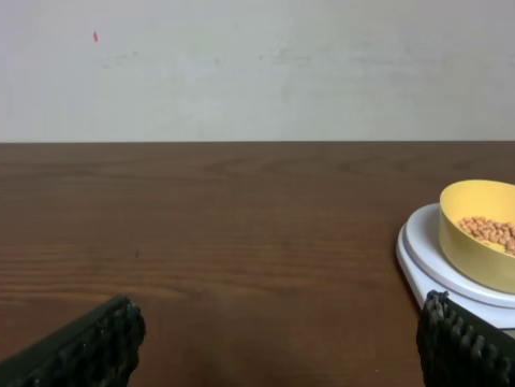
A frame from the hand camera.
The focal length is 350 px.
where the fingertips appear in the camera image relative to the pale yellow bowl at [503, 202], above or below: below
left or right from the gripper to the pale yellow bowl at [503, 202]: right
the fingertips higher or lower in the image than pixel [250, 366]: higher
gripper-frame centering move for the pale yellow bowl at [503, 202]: right: 0.216 m, then down: 0.084 m
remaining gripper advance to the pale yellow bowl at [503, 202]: 0.231 m
